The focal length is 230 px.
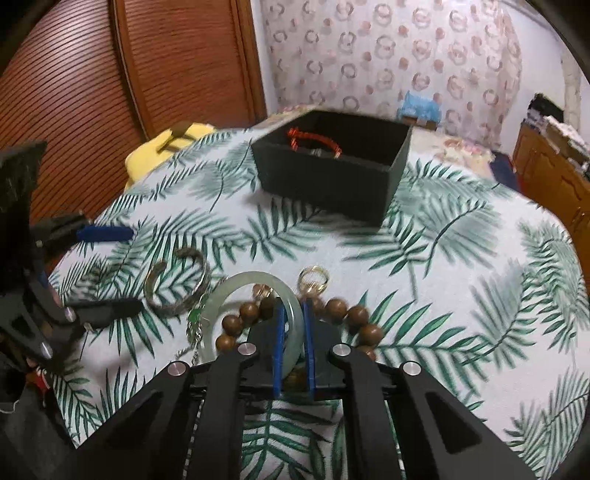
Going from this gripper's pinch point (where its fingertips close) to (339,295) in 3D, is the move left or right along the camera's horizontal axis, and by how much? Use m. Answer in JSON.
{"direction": "right", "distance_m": 0.029}

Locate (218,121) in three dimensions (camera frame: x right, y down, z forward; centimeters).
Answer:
(-39.2, -66.4, 100.1)

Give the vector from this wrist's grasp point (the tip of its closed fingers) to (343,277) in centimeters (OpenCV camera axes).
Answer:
(3.3, -1.7, 2.6)

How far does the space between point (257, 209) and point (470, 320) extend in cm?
20.5

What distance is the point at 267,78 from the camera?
5.813ft

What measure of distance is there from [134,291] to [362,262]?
0.647ft

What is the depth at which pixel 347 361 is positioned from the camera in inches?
2.82

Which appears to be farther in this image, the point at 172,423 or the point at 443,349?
the point at 443,349

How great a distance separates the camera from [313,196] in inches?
7.74

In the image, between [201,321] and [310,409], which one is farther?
[201,321]

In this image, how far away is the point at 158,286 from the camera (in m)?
0.167

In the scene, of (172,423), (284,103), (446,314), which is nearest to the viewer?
(172,423)

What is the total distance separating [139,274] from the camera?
0.179 m

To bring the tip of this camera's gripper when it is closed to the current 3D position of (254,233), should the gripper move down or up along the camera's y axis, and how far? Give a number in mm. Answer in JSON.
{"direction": "up", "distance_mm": 50}

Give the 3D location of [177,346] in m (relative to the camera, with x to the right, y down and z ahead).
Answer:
(-0.080, 0.067, 0.132)

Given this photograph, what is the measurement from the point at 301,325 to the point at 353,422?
6.4 cm

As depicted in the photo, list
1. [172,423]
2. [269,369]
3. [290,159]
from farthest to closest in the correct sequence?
[290,159]
[269,369]
[172,423]

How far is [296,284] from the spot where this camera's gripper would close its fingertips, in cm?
2.9

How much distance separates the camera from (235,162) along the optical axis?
0.957 feet

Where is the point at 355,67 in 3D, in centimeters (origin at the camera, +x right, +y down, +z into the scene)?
(52.3, -154.5, 142.0)

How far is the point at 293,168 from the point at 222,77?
114.2cm

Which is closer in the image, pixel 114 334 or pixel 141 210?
pixel 114 334

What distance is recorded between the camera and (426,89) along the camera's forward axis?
1288mm

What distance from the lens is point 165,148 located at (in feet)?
1.909

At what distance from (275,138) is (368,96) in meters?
1.945

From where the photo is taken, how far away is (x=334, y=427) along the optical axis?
92 millimetres

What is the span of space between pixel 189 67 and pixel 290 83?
4.595 feet
